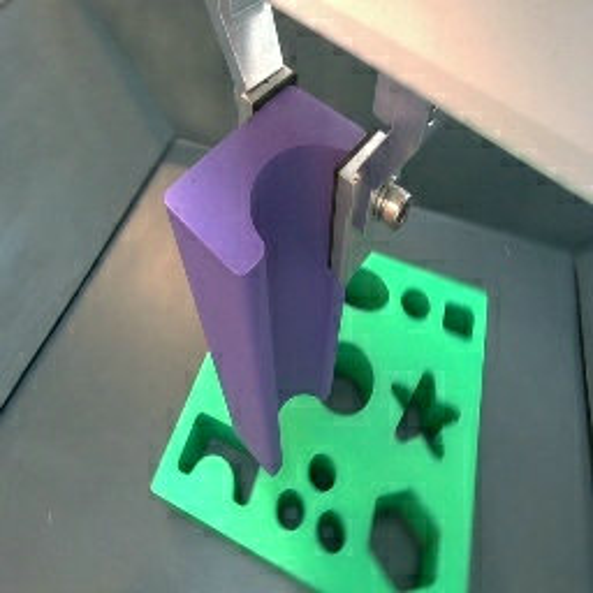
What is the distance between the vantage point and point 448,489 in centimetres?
26.8

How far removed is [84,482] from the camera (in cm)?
32.5

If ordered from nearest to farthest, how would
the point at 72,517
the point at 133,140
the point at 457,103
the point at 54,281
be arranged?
the point at 457,103 → the point at 72,517 → the point at 54,281 → the point at 133,140

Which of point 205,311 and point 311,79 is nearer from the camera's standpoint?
point 205,311

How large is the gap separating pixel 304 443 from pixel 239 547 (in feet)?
0.251

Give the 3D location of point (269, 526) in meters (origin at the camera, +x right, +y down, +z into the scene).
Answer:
(-0.015, 0.126, 0.261)

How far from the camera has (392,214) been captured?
0.110 m

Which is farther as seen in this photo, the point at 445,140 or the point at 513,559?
the point at 445,140

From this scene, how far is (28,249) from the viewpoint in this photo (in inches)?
15.00

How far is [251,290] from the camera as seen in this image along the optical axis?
10.3 cm

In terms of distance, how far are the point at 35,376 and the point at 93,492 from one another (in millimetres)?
122

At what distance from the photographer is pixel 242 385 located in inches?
6.09

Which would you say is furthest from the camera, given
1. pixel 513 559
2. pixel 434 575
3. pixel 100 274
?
pixel 100 274

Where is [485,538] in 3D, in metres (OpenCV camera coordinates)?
(0.163, 0.151, 0.298)

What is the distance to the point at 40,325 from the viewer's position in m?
0.382

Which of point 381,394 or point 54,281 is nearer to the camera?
point 381,394

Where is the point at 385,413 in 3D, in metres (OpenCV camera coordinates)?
(0.078, 0.072, 0.295)

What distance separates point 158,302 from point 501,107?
1.281ft

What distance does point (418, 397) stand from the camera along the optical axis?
1.090 feet

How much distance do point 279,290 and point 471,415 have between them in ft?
0.705

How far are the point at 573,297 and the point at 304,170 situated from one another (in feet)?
1.362

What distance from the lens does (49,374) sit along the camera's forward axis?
0.371m

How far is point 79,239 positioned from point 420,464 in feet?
1.321
